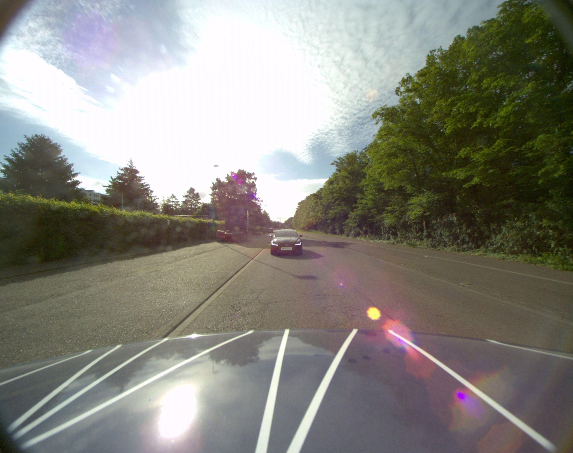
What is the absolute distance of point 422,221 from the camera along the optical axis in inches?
615

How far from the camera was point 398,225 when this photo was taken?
60.1ft

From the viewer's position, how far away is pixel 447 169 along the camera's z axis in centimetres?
1384

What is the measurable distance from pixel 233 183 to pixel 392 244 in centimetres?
3422

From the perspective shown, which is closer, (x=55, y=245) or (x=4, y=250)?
(x=4, y=250)

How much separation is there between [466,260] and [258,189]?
43.2 metres

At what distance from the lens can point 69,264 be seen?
751cm

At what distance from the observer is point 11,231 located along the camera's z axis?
21.3 ft

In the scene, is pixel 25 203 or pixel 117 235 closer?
pixel 25 203

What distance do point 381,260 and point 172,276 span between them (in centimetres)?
958

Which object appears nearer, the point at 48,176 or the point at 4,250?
the point at 4,250

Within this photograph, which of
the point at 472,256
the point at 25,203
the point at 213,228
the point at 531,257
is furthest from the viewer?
the point at 213,228

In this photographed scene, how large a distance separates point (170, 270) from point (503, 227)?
15905 mm

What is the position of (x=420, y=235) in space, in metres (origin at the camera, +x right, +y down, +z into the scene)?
(10.12, 0.51, 15.30)

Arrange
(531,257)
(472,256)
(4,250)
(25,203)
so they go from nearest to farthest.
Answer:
(4,250) < (25,203) < (531,257) < (472,256)

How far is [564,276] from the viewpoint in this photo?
6235mm

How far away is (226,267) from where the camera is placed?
329 inches

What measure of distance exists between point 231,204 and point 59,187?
2382 cm

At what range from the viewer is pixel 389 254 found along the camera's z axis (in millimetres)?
12301

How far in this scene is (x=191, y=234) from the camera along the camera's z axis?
19.2m

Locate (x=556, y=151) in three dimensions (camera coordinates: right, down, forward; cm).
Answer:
(1025, -293, 768)

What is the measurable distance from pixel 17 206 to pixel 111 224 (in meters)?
3.54

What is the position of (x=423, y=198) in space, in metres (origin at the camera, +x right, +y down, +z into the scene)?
(9.81, -2.18, 14.49)
